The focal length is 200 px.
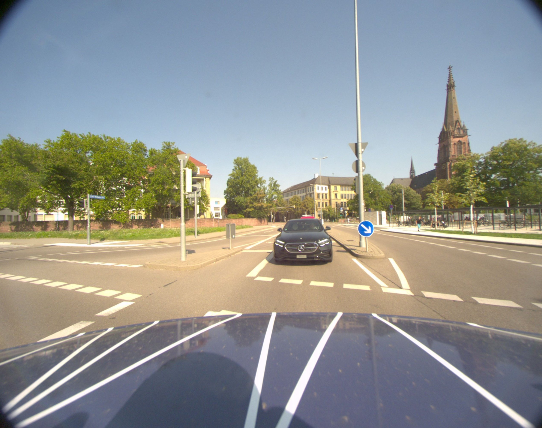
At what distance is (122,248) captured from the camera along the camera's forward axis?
13.2 m

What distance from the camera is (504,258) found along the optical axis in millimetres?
6891

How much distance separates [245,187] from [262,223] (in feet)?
44.8

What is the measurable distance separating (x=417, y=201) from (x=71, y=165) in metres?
99.8

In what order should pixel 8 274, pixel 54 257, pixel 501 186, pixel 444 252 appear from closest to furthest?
pixel 8 274 < pixel 444 252 < pixel 54 257 < pixel 501 186

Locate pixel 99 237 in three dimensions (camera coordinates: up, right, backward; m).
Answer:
(-1.99, -14.33, -16.59)

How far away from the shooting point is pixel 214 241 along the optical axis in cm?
1713

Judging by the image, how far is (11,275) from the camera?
21.5 feet

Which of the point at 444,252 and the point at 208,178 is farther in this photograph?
the point at 208,178

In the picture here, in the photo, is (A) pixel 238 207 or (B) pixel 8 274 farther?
(A) pixel 238 207

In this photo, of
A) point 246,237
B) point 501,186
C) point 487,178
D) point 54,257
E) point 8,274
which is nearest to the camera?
point 8,274

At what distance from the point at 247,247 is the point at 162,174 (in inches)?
1323

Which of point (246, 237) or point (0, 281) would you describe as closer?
point (0, 281)

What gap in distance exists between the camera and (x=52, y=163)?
68.5ft

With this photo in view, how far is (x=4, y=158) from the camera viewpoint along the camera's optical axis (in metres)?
36.0

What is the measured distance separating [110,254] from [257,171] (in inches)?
2248

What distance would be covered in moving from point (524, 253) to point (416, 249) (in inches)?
151

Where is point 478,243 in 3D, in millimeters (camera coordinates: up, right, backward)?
(-1683, 11682, -10776)

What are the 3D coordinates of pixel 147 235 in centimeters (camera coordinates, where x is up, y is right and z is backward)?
(-204, -1153, -1852)

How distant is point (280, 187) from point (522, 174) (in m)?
58.9

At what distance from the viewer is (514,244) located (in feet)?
31.4

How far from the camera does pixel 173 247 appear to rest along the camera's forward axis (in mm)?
13427

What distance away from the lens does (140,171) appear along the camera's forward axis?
37.6m
